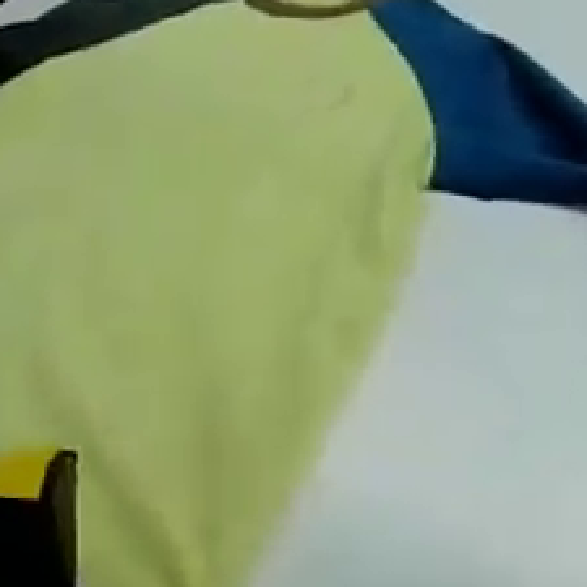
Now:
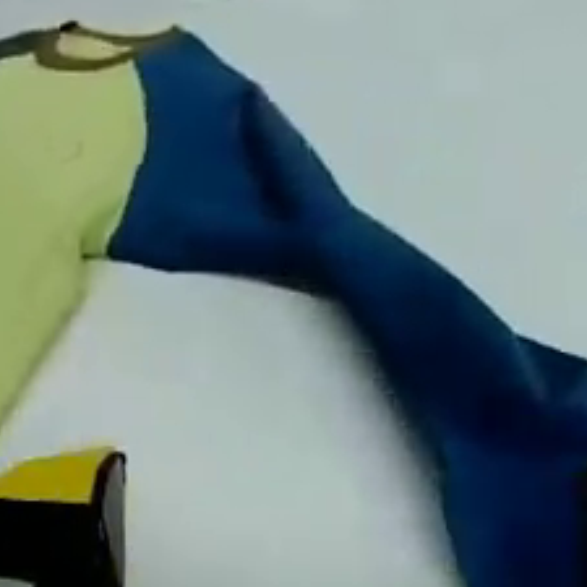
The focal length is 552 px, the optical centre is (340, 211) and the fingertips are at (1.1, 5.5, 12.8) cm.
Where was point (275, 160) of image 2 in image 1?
[559, 106]
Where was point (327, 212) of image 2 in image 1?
out of view
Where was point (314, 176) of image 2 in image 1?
out of view
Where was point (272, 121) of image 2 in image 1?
[536, 70]
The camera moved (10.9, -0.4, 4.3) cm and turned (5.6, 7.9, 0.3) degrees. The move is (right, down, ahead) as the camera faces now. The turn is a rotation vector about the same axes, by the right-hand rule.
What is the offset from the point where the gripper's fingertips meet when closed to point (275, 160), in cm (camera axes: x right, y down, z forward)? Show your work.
In image 1: (559, 106)
Lens distortion: too large to triangulate
Estimated depth ≈ 25.0 cm
Right of the camera = (x - centre x) × depth / focal length = (275 - 340) × 25.0 / 552 = -2.9 cm
Down from the camera = (y - centre y) × depth / focal length = (160 - 211) × 25.0 / 552 = -2.3 cm
Offset = (right, down, depth) - fingertips = (-2.9, -2.3, 25.0) - (1.1, 5.5, 12.8) = (-4.0, -7.8, 12.2) cm
Between the fingers? no
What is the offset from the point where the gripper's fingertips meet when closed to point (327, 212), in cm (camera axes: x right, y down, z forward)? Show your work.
In image 1: out of view, so can't triangulate
Estimated depth ≈ 21.2 cm
Right of the camera = (x - centre x) × depth / focal length = (327 - 340) × 21.2 / 552 = -0.5 cm
Down from the camera = (y - centre y) × depth / focal length = (212 - 211) × 21.2 / 552 = 0.0 cm
Offset = (right, down, depth) - fingertips = (-0.5, 0.0, 21.2) - (1.1, 5.5, 12.8) = (-1.6, -5.5, 8.4) cm
Between the fingers? no
